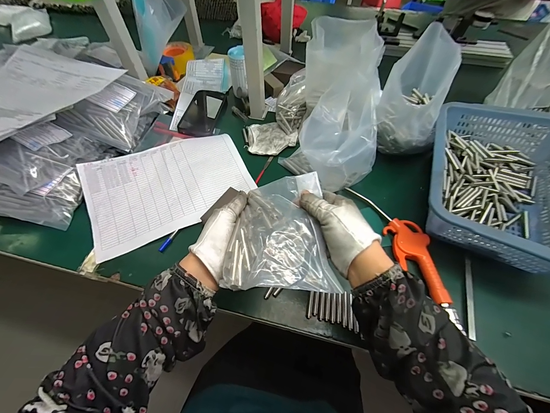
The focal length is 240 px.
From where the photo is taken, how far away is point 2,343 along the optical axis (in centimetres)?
129.6

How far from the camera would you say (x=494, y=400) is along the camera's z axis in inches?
7.33

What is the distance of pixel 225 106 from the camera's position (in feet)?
2.067

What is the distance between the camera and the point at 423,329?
8.18 inches

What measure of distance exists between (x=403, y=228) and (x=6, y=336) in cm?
202.8

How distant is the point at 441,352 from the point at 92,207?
0.539 m

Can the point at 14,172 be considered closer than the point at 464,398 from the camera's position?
No

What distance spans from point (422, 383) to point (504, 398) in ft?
0.183

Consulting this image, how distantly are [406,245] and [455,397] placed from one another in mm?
223

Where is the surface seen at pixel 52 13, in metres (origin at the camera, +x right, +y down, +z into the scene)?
(-0.998, -0.864, 1.074)

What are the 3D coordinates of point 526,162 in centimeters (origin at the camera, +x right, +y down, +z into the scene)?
(48.8, -8.5, 46.5)

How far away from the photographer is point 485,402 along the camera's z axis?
18.8cm

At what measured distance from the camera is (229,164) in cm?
49.4

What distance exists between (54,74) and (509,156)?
949 millimetres

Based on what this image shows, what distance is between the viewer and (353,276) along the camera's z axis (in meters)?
0.252

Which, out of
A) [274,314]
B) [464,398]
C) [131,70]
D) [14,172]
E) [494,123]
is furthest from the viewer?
[131,70]

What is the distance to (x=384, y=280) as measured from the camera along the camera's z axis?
229 mm

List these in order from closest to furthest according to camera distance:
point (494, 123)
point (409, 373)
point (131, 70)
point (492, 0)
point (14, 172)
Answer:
point (409, 373)
point (14, 172)
point (494, 123)
point (131, 70)
point (492, 0)

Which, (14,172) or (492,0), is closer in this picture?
(14,172)

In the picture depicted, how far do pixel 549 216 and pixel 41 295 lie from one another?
2225mm

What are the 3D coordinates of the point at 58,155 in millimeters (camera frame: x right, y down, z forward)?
(-394, -94, 437)

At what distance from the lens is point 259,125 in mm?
572

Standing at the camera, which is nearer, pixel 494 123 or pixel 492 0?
pixel 494 123
